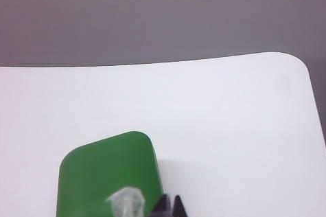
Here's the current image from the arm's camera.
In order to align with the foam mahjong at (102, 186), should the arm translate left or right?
Left.
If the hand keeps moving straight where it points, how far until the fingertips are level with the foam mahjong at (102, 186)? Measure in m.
0.106 m.
